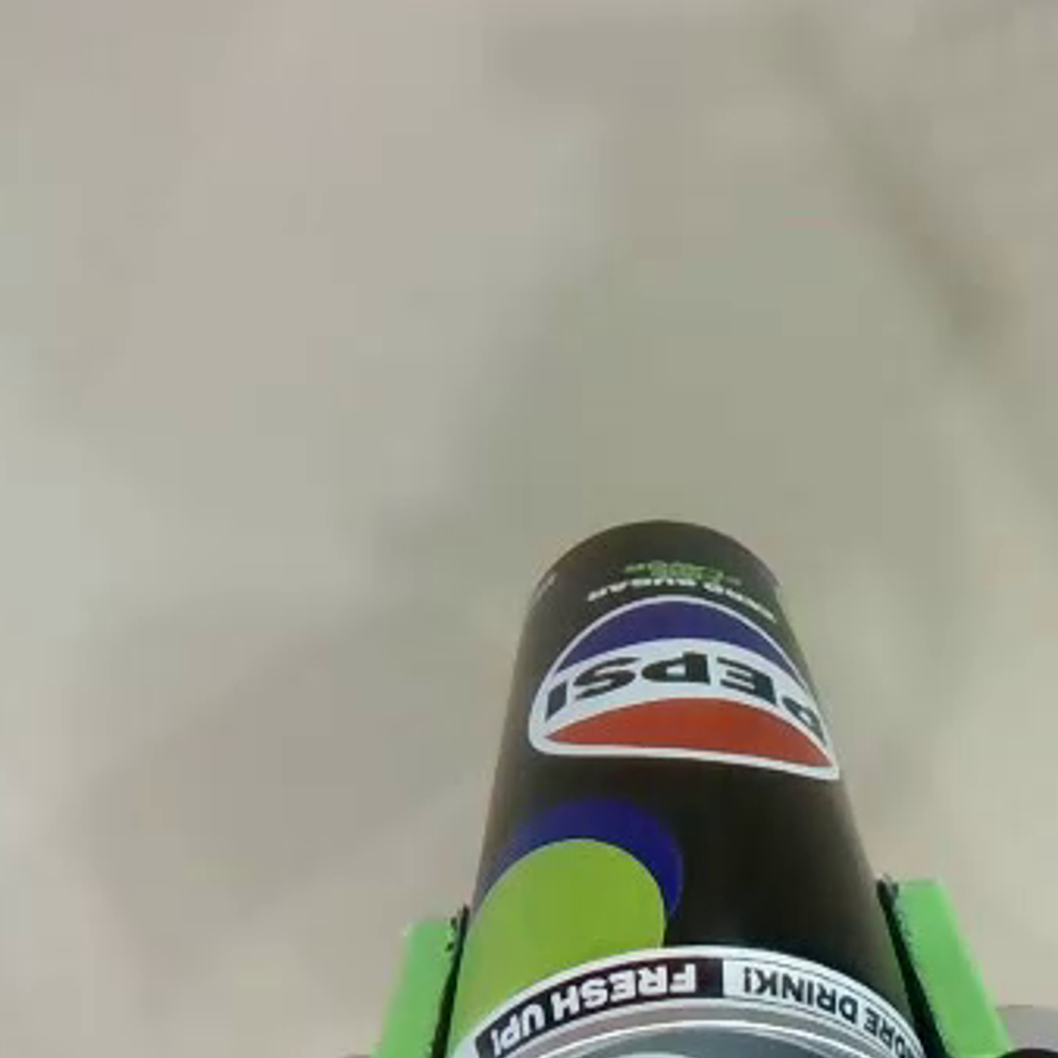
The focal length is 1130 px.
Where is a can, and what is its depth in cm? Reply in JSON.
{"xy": [683, 1056], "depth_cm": 10.4}
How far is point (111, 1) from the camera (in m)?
0.233
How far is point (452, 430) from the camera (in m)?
0.277
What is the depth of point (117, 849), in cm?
30.8
